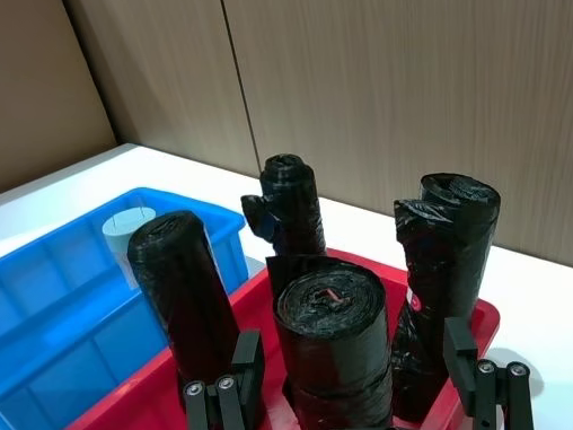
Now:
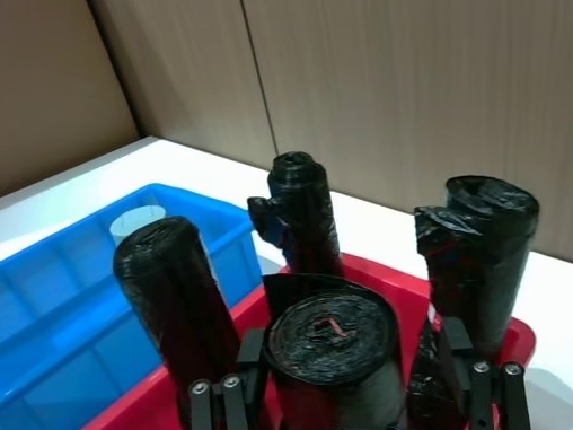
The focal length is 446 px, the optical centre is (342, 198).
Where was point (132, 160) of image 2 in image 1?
[111, 166]
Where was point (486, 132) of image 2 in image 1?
[455, 138]
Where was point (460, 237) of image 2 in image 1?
[434, 225]
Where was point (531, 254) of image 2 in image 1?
[495, 245]
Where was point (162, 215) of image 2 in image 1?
[155, 214]
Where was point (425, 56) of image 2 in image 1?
[399, 69]
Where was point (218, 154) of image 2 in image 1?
[198, 159]
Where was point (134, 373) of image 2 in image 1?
[130, 364]
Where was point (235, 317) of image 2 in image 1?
[232, 304]
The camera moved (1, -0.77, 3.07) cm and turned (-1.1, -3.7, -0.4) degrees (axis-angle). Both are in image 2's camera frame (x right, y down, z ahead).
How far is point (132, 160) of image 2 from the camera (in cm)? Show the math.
Same point in image 1: (111, 166)
Lens distortion: small
Corrected for the turn = (111, 166) rotated by (1.1, 3.7, 0.4) degrees = (146, 157)
Disparity in x = 146 - 132 = 14 px
Pixels from centre = 146 - 342 = -196 px
Depth = (focal length × move right - pixels from centre × move ahead) / disparity = (446 × 1 - (-196) × 3.07) / 14 = (446 - (-601.72)) / 14 = 1047.72 / 14 = 74.8 cm
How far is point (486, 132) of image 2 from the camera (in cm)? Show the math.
Same point in image 1: (455, 138)
Lens distortion: small
Corrected for the turn = (455, 138) rotated by (1.1, 3.7, 0.4) degrees = (487, 129)
Disparity in y = 129 - 132 = -3 px, too small to triangulate
Depth by eye ≈ 39.7 cm
